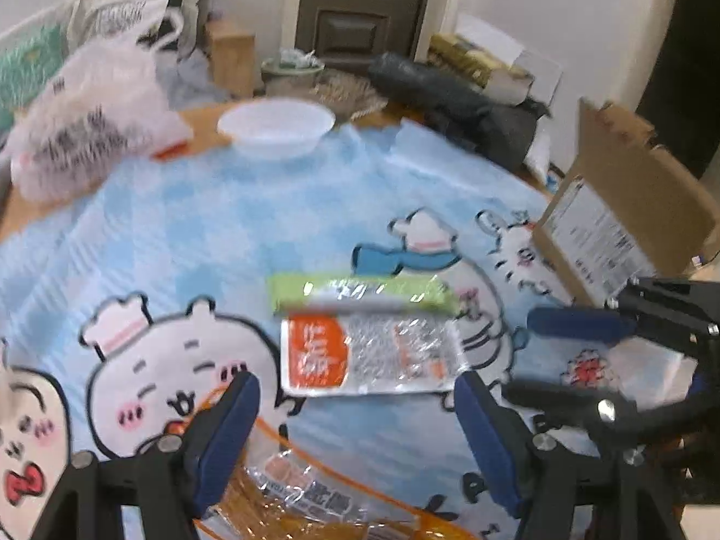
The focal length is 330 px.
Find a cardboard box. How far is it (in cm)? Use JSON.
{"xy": [626, 213], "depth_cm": 20.8}
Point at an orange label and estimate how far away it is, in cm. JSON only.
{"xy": [318, 345], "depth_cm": 21.5}
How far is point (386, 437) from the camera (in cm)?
18.6
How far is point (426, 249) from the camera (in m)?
0.296
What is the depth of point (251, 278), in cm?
24.7
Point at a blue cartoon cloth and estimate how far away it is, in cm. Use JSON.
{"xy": [124, 306], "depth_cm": 21.2}
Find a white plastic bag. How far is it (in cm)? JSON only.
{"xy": [103, 109], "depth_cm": 22.1}
